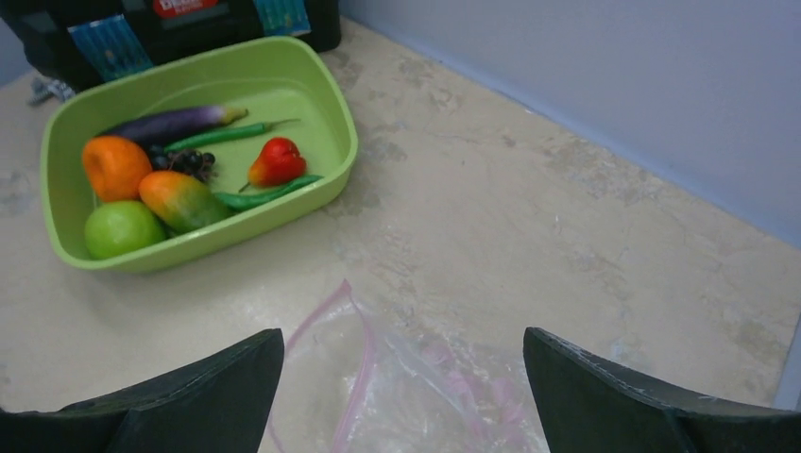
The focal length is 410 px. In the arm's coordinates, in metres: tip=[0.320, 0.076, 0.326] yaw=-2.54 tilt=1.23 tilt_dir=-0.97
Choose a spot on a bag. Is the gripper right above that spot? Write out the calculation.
Bag: pixel (424, 392)
Going straight down, the gripper lands at: (405, 410)
Offset right in the image ~ 0.020 m
Offset up in the image ~ 0.017 m
Image right, in the arm's axes = (cos(yaw), sin(yaw)) = (cos(-2.54), sin(-2.54)) = (-0.824, -0.566)
Image up, in the arm's axes = (-sin(yaw), cos(yaw)) = (0.566, -0.824)
Move = offset right * image right + offset up * image up = 0.020 * (-0.824, -0.566) + 0.017 * (0.566, -0.824) = (-0.007, -0.025) m
New position = tip + move = (0.320, 0.076) + (-0.007, -0.025) = (0.313, 0.051) m
Distance to move = sqrt((-0.007)**2 + (-0.025)**2) = 0.026 m
Lined up (within 0.02 m)? 0.026 >= 0.02, so no
